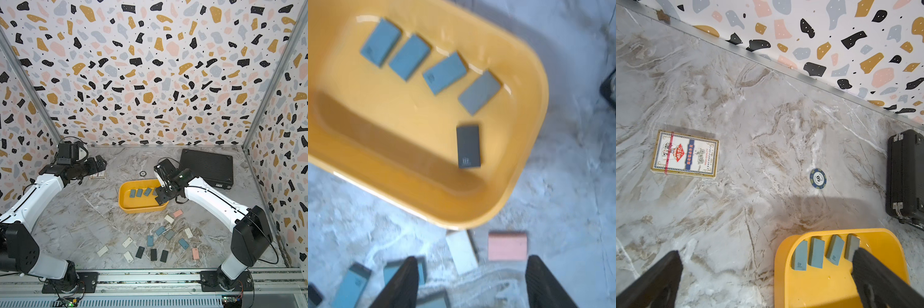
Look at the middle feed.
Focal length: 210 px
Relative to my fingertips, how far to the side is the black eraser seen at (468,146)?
For the black eraser seen at (468,146): 0.007 m to the left.
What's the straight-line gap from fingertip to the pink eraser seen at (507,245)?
The pink eraser seen at (507,245) is 0.153 m away.
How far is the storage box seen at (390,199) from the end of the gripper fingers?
0.106 m from the fingertips.
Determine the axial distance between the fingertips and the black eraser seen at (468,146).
About 0.143 m along the axis.
